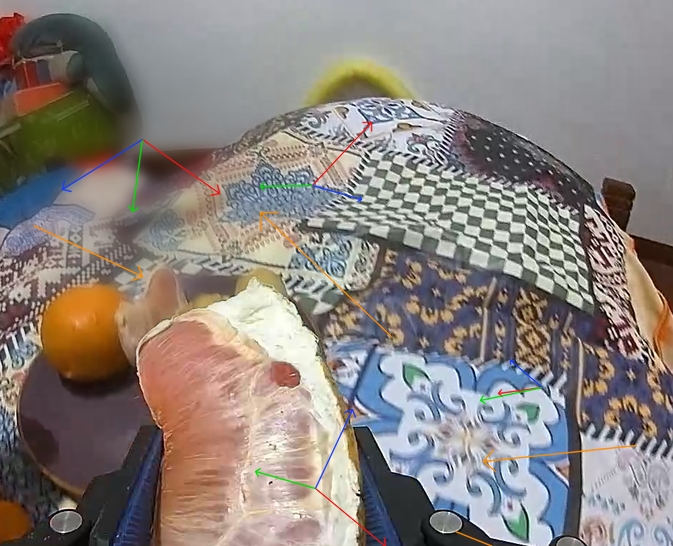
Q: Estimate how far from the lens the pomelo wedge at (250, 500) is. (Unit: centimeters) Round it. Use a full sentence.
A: The camera depth at the pomelo wedge at (250, 500) is 9 centimeters.
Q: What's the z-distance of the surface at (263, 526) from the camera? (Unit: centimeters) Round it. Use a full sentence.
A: From the lens, the surface at (263, 526) is about 8 centimeters away.
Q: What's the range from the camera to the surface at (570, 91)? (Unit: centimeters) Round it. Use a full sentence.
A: The surface at (570, 91) is at a depth of 116 centimeters.
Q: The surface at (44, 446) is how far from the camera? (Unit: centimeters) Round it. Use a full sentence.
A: In camera coordinates, the surface at (44, 446) has a depth of 19 centimeters.
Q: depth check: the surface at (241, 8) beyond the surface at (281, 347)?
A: Yes.
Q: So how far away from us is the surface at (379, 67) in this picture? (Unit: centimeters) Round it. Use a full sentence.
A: The surface at (379, 67) lies at roughly 130 centimeters from the camera.
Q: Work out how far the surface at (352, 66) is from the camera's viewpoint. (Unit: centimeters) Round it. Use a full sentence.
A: The surface at (352, 66) lies at roughly 132 centimeters from the camera.
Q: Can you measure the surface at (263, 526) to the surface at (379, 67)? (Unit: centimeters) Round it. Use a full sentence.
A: The actual distance between the surface at (263, 526) and the surface at (379, 67) is close to 142 centimeters.
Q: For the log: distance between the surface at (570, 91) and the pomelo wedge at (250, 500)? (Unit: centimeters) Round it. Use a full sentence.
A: Going straight from the surface at (570, 91) to the pomelo wedge at (250, 500) covers 147 centimeters.
